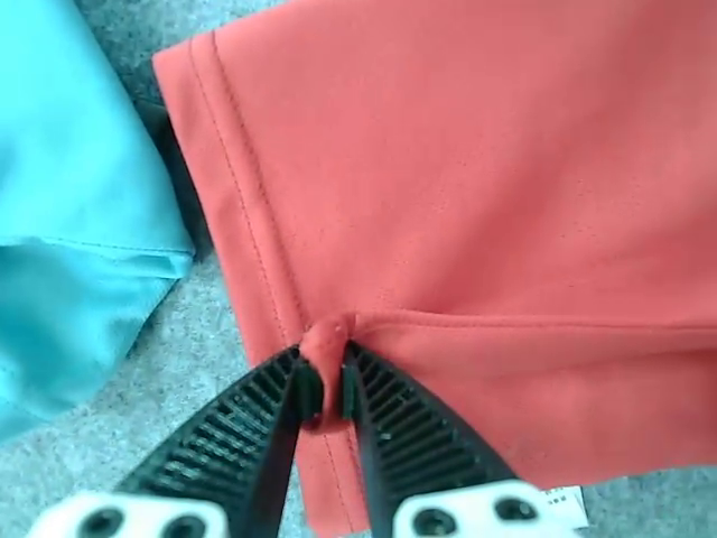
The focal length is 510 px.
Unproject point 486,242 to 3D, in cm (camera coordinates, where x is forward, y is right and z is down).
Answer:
(13.8, 3.8, -0.6)

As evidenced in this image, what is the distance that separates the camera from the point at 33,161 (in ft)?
0.424

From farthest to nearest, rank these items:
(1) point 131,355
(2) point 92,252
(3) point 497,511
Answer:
(1) point 131,355, (2) point 92,252, (3) point 497,511

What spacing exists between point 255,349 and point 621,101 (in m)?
0.119

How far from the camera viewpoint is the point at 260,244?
0.473 ft

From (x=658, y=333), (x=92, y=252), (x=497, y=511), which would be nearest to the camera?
(x=497, y=511)

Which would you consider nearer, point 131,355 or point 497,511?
point 497,511

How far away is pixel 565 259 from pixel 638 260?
0.018 m

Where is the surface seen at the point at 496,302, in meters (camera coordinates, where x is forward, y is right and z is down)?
(0.138, 0.040, 0.010)

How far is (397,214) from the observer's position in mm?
140

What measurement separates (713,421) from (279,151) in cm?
13.7

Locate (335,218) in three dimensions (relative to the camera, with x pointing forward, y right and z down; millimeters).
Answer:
(142, -3, -13)

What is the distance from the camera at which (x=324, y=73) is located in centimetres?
13.8

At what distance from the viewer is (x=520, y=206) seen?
0.447 ft

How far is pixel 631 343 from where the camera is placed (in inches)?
5.12

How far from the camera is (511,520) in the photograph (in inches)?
2.94

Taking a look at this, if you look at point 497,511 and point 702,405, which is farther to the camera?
point 702,405

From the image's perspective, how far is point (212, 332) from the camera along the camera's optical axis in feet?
0.549

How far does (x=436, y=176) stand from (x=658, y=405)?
0.084 metres

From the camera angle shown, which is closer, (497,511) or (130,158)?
(497,511)

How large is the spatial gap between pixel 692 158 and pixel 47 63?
0.164 m

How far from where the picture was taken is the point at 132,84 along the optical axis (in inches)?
6.26

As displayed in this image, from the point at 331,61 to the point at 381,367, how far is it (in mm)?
82
